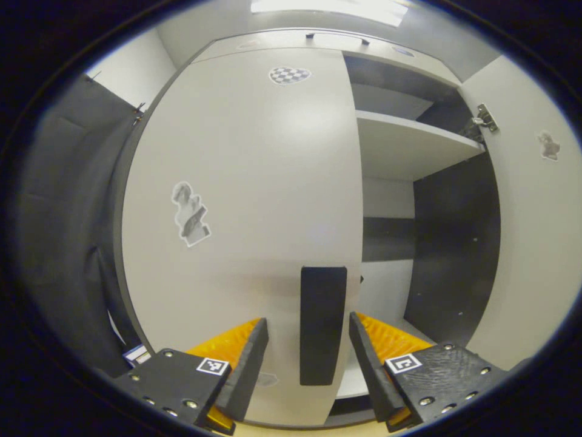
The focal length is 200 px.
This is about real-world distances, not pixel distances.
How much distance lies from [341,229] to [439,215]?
14.24 inches

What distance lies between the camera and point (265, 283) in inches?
6.48

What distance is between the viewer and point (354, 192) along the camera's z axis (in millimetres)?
170

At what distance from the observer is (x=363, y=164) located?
1.284 ft

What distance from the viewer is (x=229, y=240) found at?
16.7 cm

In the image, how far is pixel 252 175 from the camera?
17.1cm

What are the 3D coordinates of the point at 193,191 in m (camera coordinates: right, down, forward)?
(-0.096, -0.030, 0.171)

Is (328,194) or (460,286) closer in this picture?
(328,194)

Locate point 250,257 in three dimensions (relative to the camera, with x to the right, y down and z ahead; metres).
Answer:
(-0.036, 0.039, 0.166)

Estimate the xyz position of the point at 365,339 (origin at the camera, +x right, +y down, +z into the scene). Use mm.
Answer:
(43, 83, 88)

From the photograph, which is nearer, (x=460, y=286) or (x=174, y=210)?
(x=174, y=210)

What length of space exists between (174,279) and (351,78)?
18.21 inches

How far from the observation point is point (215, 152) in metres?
0.17

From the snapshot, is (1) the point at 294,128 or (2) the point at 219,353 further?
(1) the point at 294,128

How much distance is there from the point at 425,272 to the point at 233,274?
0.48 m

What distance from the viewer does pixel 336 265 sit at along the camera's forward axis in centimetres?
16.4

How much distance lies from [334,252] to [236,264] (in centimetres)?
8.9

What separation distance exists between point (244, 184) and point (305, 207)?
61 mm

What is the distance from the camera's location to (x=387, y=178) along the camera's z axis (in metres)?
0.47

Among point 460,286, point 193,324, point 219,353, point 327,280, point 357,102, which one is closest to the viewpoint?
point 219,353

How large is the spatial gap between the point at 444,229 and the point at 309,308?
15.98 inches

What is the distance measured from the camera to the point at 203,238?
0.17m

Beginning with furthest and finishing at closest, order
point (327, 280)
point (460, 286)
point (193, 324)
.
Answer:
point (460, 286) → point (193, 324) → point (327, 280)
